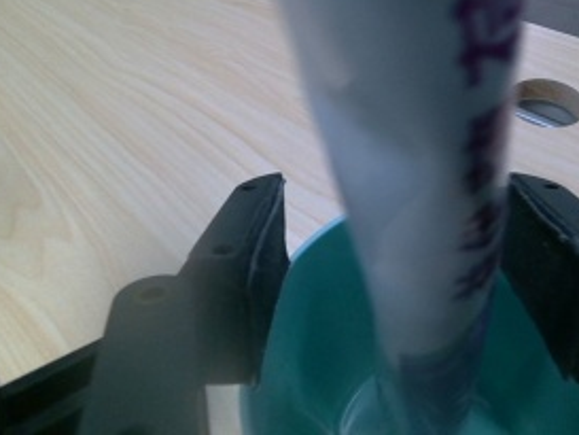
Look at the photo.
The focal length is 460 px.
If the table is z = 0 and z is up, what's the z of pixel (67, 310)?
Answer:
About 0 cm.
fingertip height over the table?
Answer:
About 11 cm.
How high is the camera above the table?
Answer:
About 20 cm.
